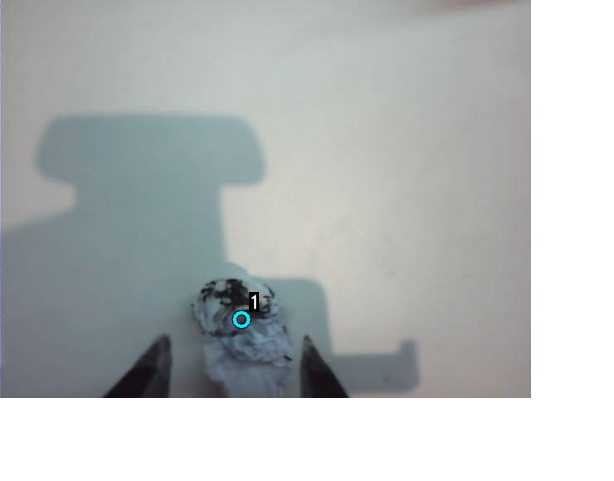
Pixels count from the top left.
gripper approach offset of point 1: 28 mm
